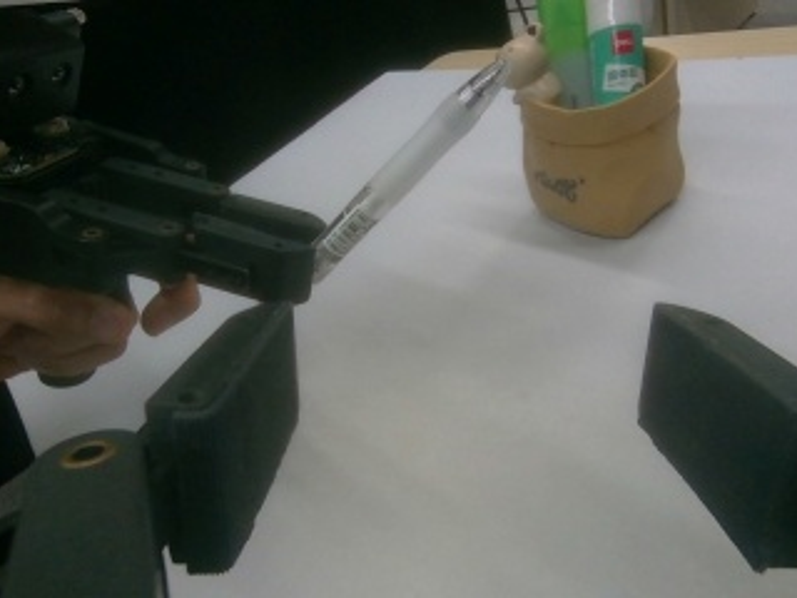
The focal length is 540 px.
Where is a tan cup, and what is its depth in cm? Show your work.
Pixel: (601, 153)
Endpoints: (523, 149), (677, 139)
Apparent size = √((677 - 523)² + (149 - 139)²) = 154 px
Physical size ≈ 7.6 cm
Depth = focal length · physical size / apparent size = 540 · 7.6 / 154 = 26.6 cm
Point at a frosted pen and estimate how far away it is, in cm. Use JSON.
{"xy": [452, 120], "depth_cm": 15.9}
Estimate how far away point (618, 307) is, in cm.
25.4
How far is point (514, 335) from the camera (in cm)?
26.5
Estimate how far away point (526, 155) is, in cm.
30.2
